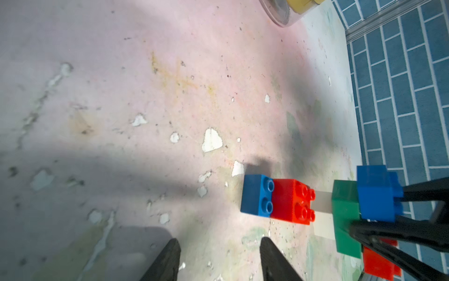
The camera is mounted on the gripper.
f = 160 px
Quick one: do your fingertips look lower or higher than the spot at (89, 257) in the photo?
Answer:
Higher
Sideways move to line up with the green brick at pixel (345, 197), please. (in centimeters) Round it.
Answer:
Right by 11 centimeters
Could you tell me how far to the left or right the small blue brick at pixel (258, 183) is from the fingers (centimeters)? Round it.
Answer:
Right by 3 centimeters
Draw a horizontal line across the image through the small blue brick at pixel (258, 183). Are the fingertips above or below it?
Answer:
Below
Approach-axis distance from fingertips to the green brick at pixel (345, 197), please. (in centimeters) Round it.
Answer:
4 centimeters
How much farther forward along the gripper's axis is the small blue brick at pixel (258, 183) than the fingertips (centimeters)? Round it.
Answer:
4 centimeters
